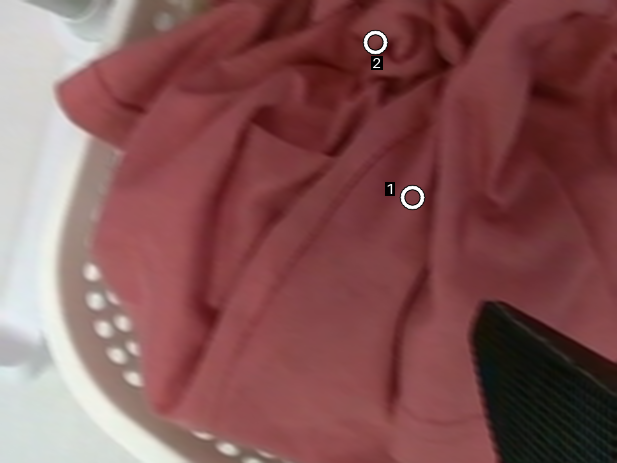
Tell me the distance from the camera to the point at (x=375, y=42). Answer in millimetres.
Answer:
269
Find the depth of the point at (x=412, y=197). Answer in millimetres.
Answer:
247
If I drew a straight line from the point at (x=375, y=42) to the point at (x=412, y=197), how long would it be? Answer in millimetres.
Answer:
55
